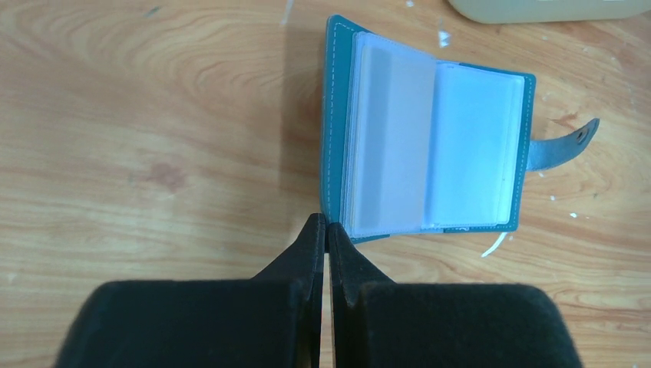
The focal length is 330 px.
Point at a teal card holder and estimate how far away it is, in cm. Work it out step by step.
Pixel: (430, 151)
Edges: (414, 233), (465, 64)
Size in pixels = sqrt((465 - 414)^2 + (233 - 64)^2) = 177 px
Physical size ≈ 9.4 cm
Distance = focal length * physical size / size in pixels = 330 * 9.4 / 177 = 17.5 cm
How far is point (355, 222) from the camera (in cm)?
15.5
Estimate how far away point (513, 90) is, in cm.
18.5
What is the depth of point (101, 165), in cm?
14.9
